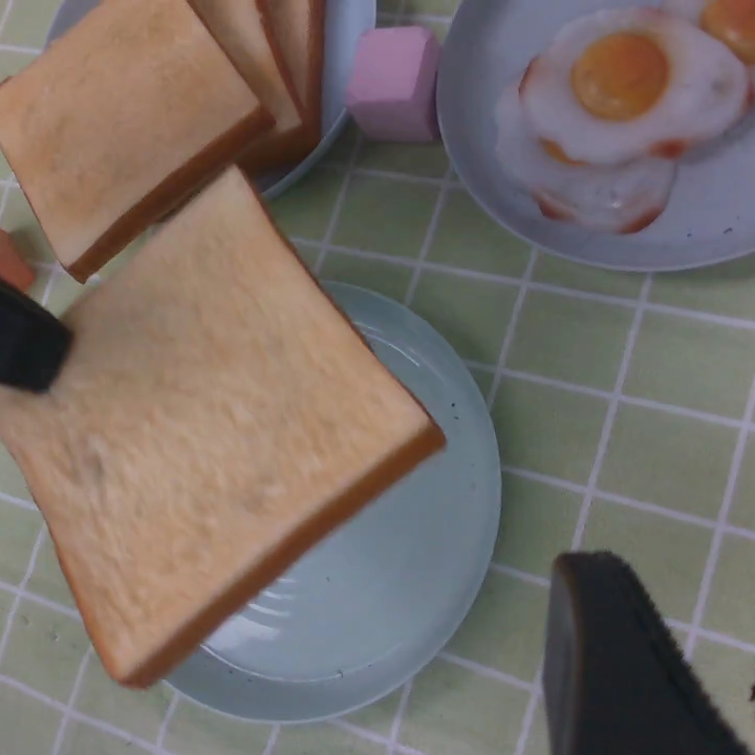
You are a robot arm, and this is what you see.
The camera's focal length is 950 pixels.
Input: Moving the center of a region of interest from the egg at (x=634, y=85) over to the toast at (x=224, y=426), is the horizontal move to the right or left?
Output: left
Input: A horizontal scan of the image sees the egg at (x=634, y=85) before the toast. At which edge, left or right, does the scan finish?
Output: left
